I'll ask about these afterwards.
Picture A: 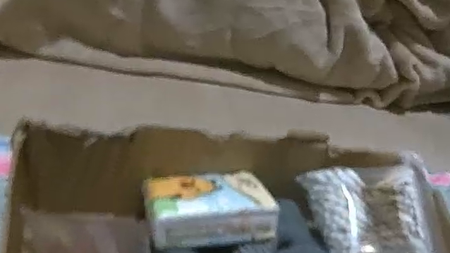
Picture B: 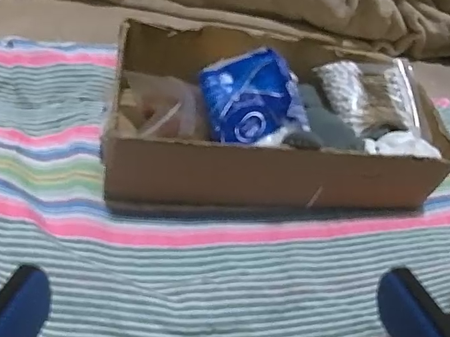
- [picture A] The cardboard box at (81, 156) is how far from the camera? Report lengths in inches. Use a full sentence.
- The cardboard box at (81, 156) sits 8.6 in from the camera.
